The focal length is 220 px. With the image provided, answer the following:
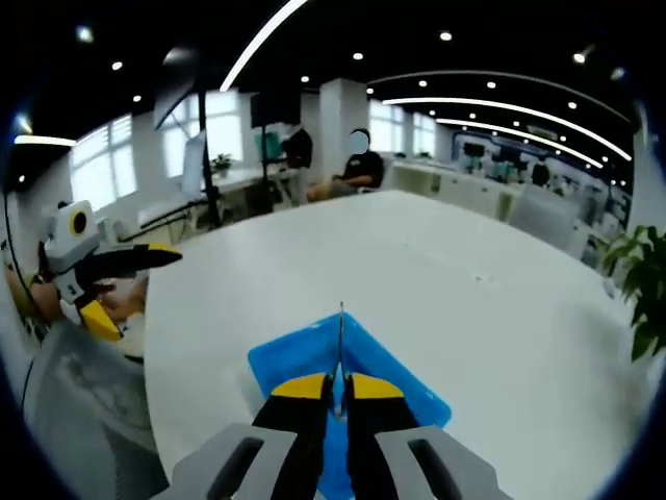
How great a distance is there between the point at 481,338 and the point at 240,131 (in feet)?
13.412

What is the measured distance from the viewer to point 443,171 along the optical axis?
2.405m

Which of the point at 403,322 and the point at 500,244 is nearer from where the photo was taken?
the point at 403,322

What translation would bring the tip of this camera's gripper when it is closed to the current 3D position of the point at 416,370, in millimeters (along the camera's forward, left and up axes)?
(109, -94, -64)

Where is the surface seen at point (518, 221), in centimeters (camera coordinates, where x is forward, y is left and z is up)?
(99.9, -113.7, 28.1)

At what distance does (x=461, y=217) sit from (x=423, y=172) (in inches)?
101.57

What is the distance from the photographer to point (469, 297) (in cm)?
34.5

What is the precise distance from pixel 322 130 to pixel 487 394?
4.091 meters

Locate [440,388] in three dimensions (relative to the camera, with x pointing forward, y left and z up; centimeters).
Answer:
(20.8, -12.2, -14.1)

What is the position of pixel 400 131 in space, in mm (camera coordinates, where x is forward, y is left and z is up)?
(4533, -1583, 3318)

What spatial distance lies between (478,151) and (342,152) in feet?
9.828

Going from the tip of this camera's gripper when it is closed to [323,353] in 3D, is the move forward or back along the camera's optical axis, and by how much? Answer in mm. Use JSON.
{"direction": "forward", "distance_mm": 133}

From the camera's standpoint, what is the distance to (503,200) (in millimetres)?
1874

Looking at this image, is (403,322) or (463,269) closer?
(403,322)

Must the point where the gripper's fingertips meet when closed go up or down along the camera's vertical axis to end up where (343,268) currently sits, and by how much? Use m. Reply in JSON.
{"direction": "up", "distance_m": 0.058}

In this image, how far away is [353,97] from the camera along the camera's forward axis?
2.859m

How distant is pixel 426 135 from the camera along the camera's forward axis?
490.1 cm

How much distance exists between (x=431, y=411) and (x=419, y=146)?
6.238 m

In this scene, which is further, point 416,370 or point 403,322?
point 403,322

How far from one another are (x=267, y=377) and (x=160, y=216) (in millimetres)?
646

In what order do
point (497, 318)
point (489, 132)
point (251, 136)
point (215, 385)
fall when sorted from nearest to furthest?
point (215, 385) < point (497, 318) < point (251, 136) < point (489, 132)

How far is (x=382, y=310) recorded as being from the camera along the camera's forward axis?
331 millimetres

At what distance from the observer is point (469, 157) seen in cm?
381.0

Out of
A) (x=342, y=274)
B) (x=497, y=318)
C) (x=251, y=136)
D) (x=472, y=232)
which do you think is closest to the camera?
(x=497, y=318)

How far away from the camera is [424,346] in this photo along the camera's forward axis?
0.265 m

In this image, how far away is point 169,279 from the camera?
40.7 cm

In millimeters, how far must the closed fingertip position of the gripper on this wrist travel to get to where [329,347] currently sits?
140
